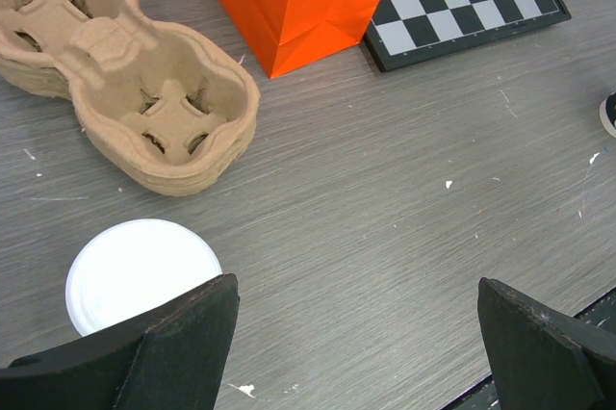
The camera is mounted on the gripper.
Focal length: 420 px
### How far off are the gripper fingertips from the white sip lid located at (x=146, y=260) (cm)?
18.1 cm

